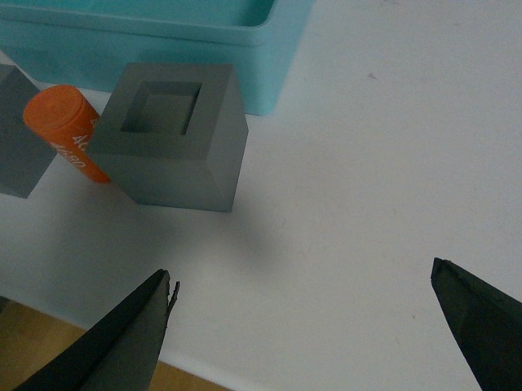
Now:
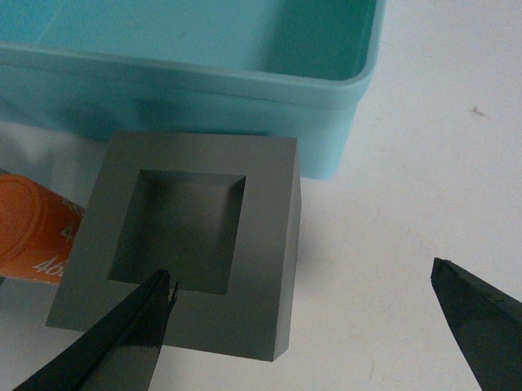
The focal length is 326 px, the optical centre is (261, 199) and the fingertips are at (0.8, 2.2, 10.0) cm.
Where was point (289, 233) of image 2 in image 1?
[223, 116]
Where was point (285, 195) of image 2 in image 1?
[222, 94]
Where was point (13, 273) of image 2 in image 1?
[59, 142]
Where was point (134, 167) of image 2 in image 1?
[138, 80]
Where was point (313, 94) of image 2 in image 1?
[238, 35]
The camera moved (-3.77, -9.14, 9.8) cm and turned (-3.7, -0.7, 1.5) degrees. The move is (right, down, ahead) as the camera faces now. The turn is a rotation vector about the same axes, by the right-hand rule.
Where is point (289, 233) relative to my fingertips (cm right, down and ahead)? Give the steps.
Same point in image 1: (223, 116)
Lens distortion: small
Corrected for the turn = (223, 116) rotated by (3.7, 0.7, -1.5) degrees = (224, 94)
Parallax in y = 94 - 233 = -139 px
Pixels from centre = 94 - 199 = -105 px
Depth = (focal length * move down - pixels from centre * move ahead) / parallax = (326 * (-9.14) - (-105) * 9.8) / (-139) = (-2979.64 - (-1029)) / (-139) = -1950.64 / (-139) = 14.0 cm
Right of the camera = (x - centre x) * depth / focal length = (289 - 261) * 14.0 / 326 = 1.2 cm
Down from the camera = (y - centre y) * depth / focal length = (233 - 199) * 14.0 / 326 = 1.5 cm
Offset = (right, down, depth) - fingertips = (1.2, 1.5, 14.0) - (0.8, 2.2, 10.0) = (0.4, -0.7, 4.0) cm
Is that point where the fingertips would close? no
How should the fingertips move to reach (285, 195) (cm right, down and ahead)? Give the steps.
Same point in image 1: (222, 94)
Lens distortion: small
Corrected for the turn = (222, 94) rotated by (3.7, 0.7, -1.5) degrees = (222, 71)
Parallax in y = 71 - 195 = -124 px
Pixels from centre = 71 - 199 = -128 px
Depth = (focal length * move down - pixels from centre * move ahead) / parallax = (326 * (-9.14) - (-128) * 9.8) / (-124) = (-2979.64 - (-1254.4)) / (-124) = -1725.24 / (-124) = 13.9 cm
Right of the camera = (x - centre x) * depth / focal length = (285 - 261) * 13.9 / 326 = 1.0 cm
Down from the camera = (y - centre y) * depth / focal length = (195 - 199) * 13.9 / 326 = -0.2 cm
Offset = (right, down, depth) - fingertips = (1.0, -0.2, 13.9) - (0.8, 2.2, 10.0) = (0.2, -2.4, 3.9) cm
Is that point where the fingertips would close? no
